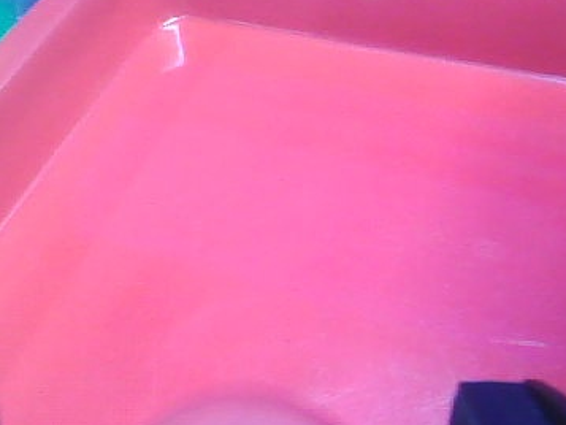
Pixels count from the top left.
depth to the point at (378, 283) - 220 mm
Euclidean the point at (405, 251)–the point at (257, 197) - 48 mm
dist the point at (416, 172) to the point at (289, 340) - 72 mm
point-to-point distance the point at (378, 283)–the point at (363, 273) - 5 mm
